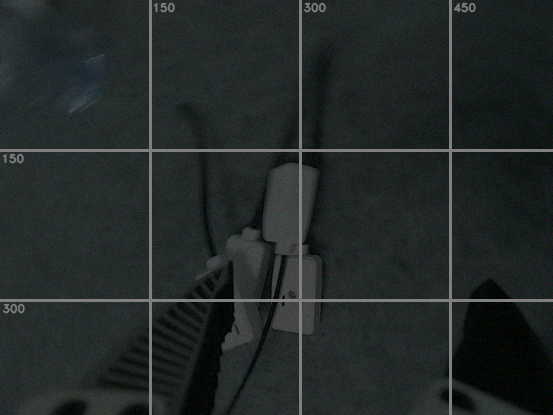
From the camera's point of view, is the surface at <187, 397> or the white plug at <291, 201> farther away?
The white plug at <291, 201> is the farther one.
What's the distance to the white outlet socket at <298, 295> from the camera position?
23.8 cm or so.
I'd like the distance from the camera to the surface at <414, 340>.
Around 24.3 cm.
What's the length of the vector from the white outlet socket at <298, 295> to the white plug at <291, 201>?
Best guess: 5.7 cm.
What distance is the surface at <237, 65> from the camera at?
26.9 cm from the camera.
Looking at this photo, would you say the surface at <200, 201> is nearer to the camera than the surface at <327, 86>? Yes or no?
no
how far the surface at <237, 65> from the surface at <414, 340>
That's roughly 21.3 cm.
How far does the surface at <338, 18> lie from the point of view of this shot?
Maybe 24.4 cm.
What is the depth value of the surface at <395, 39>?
That's 23.4 cm.
